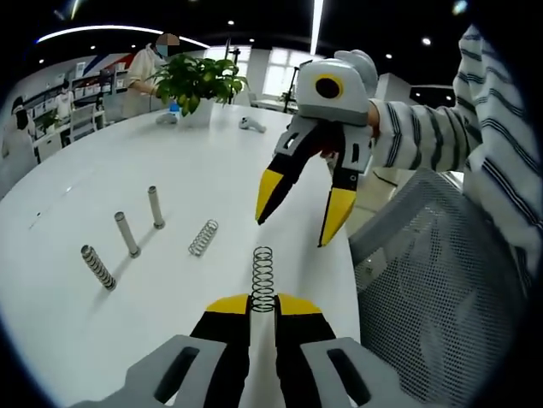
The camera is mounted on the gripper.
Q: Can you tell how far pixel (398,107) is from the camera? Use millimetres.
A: ~187mm.
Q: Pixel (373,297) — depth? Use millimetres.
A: ~193mm.
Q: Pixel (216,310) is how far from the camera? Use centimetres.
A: ~8cm.
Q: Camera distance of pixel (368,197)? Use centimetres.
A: ~238cm.
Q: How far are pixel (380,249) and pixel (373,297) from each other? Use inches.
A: ~3in.
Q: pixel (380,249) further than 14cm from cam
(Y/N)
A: Y.
